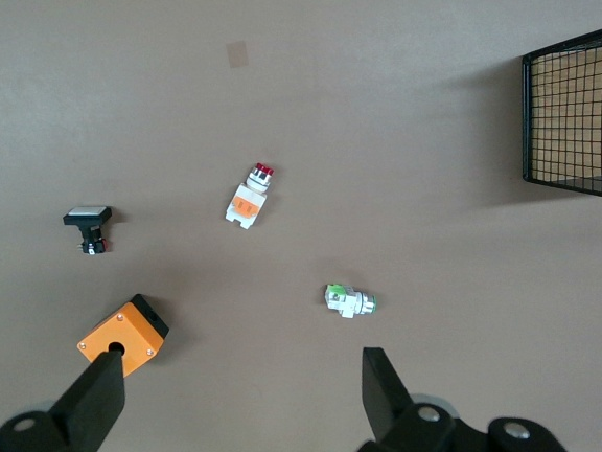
### Quick one: lateral offset from the jaws to the orange block at (134, 331)? Use cm.
left: 16.1 centimeters

### How far ahead, along the approach direction, is the orange block at (134, 331) from the gripper fingers? Use cm.
approx. 32.9 centimeters

